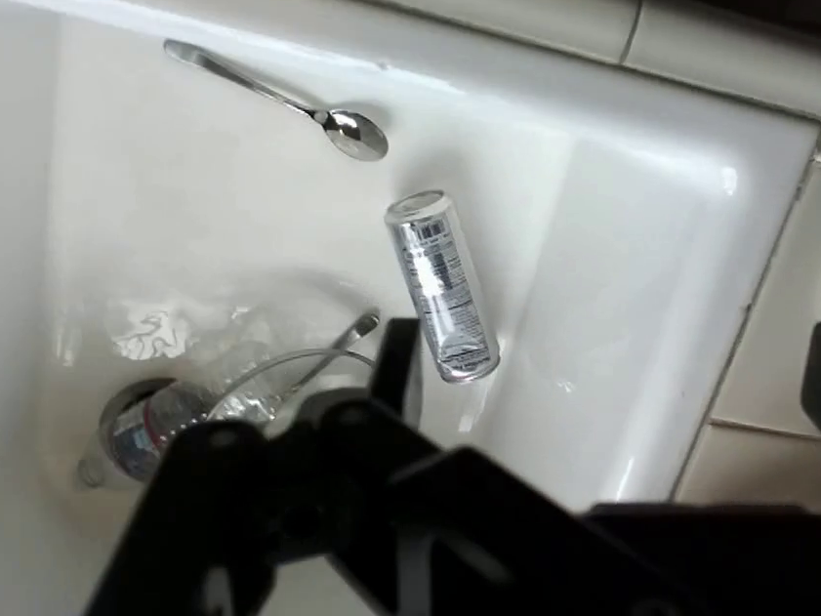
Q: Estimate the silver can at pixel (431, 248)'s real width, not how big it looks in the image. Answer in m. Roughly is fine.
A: 0.05 m
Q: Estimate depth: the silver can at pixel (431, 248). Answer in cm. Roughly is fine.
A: 51 cm
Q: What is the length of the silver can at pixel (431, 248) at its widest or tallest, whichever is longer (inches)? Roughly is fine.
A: 6 in
